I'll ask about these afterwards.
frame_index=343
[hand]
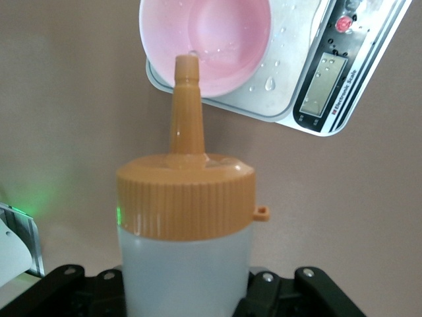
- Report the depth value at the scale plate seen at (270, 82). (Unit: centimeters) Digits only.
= 22.5
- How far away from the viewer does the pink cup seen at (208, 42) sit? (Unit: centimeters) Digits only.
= 20.6
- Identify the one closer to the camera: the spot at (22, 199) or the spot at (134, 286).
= spot at (134, 286)
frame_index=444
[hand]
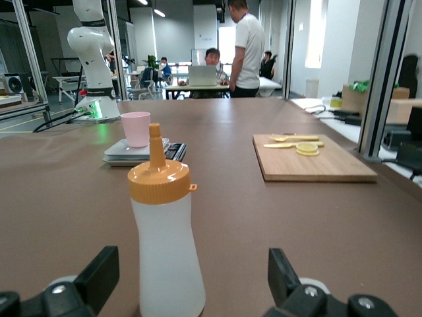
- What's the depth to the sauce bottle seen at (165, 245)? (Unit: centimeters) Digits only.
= 22.2
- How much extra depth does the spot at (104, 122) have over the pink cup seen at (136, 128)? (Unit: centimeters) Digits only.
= 54.5
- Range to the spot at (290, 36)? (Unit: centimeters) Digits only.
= 164.4
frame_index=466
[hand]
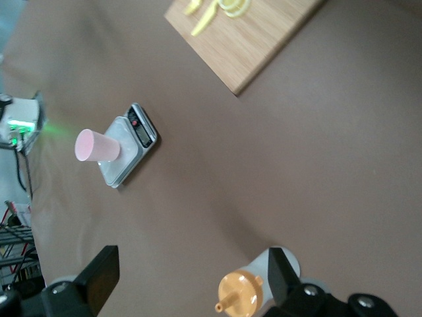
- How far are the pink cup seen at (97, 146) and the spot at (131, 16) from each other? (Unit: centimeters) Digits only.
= 45.2
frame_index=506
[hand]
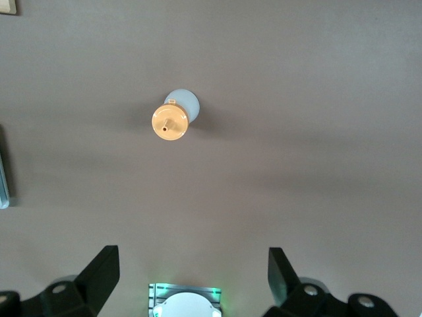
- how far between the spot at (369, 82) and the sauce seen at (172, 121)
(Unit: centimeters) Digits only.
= 40.3
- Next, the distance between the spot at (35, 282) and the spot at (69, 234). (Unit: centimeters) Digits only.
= 19.9
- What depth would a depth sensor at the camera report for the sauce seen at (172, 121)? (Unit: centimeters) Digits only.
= 37.3
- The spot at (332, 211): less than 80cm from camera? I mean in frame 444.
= Yes.
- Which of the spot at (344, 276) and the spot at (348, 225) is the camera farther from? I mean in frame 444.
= spot at (348, 225)
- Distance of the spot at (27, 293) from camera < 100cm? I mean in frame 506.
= Yes.
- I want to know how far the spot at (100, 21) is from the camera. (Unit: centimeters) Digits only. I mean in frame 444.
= 111.4
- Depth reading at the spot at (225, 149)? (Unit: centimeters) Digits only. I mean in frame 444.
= 77.2
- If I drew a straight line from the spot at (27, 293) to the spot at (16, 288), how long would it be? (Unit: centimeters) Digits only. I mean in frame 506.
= 3.0
